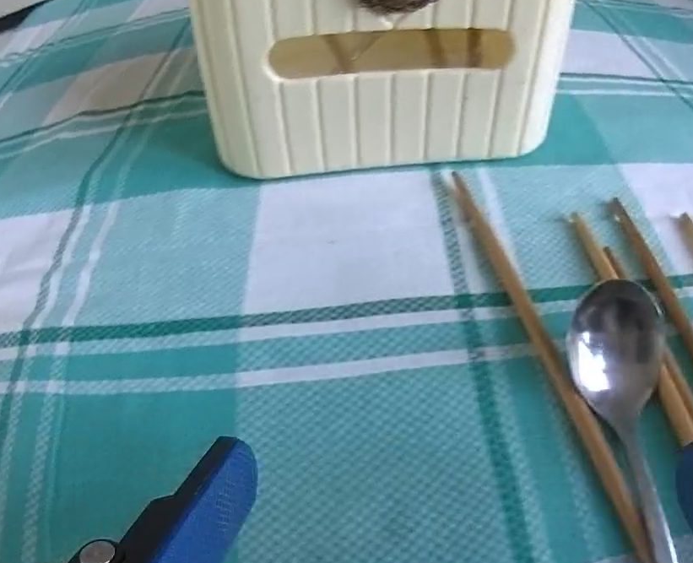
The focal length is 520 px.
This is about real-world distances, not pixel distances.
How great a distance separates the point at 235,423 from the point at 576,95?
0.255m

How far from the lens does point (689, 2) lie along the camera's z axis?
418 mm

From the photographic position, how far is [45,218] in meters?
0.234

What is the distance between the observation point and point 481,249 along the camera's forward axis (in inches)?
7.73

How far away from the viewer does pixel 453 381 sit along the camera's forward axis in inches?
6.29

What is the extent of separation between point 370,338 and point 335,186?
82 millimetres

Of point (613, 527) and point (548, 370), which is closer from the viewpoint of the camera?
point (613, 527)

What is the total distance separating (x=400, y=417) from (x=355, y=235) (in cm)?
8.0

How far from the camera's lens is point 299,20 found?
176 millimetres

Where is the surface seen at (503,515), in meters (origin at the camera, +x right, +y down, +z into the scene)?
(0.041, 0.065, 0.130)

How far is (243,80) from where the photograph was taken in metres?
0.195

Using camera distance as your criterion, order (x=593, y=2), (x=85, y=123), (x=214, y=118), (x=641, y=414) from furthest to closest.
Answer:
(x=593, y=2) > (x=85, y=123) > (x=214, y=118) > (x=641, y=414)

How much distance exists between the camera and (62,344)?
0.183 meters

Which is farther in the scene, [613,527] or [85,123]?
[85,123]

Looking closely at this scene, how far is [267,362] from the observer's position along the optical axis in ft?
0.563

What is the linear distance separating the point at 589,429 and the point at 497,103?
0.458 feet

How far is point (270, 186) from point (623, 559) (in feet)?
0.655

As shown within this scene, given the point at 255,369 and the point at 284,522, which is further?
the point at 255,369

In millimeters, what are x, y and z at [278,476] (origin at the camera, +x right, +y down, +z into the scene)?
(-22, 56, 145)

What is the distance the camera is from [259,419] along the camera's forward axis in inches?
6.23

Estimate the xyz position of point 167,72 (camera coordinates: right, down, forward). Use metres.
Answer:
(-0.128, -0.140, 0.324)

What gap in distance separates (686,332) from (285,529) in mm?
151

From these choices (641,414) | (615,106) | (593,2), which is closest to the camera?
(641,414)
